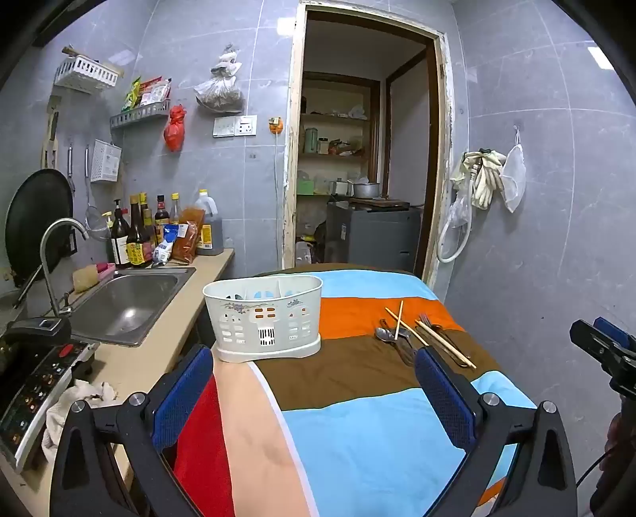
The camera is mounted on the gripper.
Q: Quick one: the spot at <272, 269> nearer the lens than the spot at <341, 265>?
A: no
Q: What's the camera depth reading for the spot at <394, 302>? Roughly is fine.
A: 598 mm
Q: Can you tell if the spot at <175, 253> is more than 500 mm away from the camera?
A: yes
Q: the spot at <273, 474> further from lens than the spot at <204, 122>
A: no
